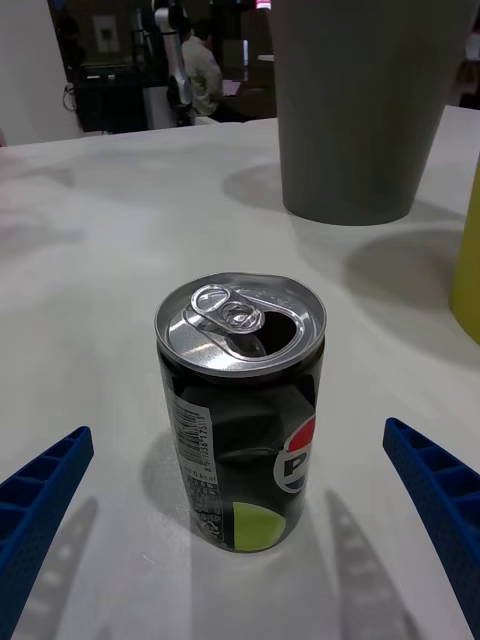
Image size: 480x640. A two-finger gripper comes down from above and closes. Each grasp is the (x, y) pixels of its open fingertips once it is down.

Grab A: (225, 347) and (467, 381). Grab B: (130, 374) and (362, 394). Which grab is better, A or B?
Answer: B

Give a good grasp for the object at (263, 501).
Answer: [[134, 387], [351, 383]]

